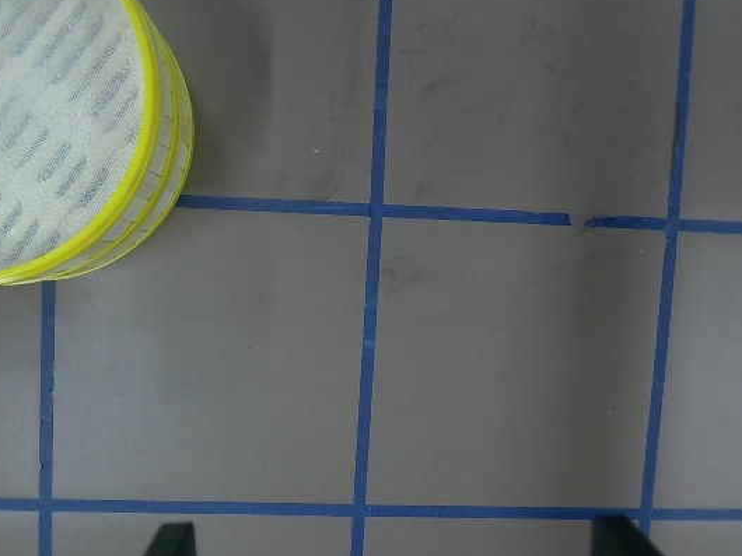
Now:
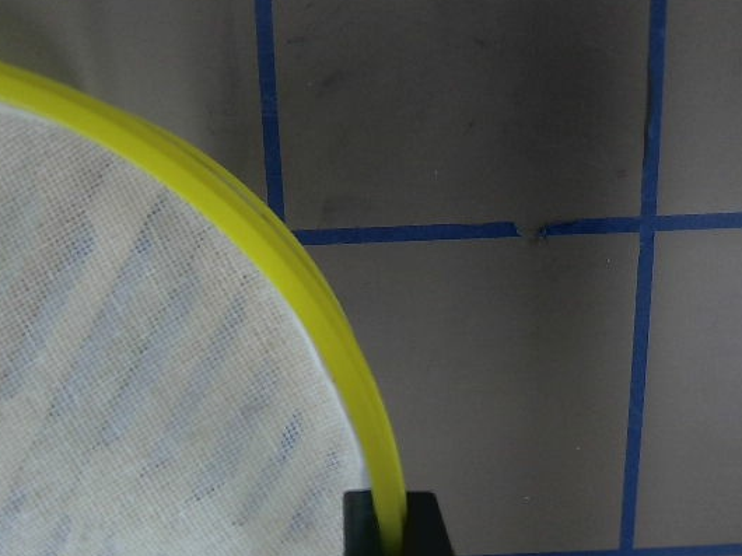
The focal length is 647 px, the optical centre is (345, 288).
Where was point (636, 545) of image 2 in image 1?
[654, 505]
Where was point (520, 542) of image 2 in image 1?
[556, 496]
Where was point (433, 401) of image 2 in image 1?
[491, 361]
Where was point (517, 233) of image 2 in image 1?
[570, 222]
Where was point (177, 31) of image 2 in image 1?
[314, 35]
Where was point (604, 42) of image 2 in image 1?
[644, 78]
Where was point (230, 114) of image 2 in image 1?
[348, 104]
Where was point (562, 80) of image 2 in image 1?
[611, 104]
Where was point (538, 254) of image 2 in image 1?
[585, 241]
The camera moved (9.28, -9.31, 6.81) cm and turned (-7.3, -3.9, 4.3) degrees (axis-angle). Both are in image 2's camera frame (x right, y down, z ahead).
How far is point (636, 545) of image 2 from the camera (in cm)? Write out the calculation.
Match in image 1: (654, 505)
Lens distortion: small
With the camera's turn undone = (654, 505) rotated by (7.3, 3.9, -4.3) degrees = (712, 398)
Disparity in y = 398 - 545 = -147 px
Pixels from centre = 398 - 288 = 110 px
Depth = (focal length · move down - pixels from centre · move ahead) / disparity = (647 · (-9.31) - 110 · 6.81) / (-147) = (-6023.57 - 749.1) / (-147) = -6772.67 / (-147) = 46.1 cm
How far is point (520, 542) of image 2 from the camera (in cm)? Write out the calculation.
Match in image 1: (556, 496)
Lens distortion: small
With the camera's turn undone = (556, 496) rotated by (7.3, 3.9, -4.3) degrees = (611, 395)
Disparity in y = 395 - 542 = -147 px
Pixels from centre = 395 - 288 = 107 px
Depth = (focal length · move down - pixels from centre · move ahead) / disparity = (647 · (-9.31) - 107 · 6.81) / (-147) = (-6023.57 - 728.67) / (-147) = -6752.24 / (-147) = 45.9 cm
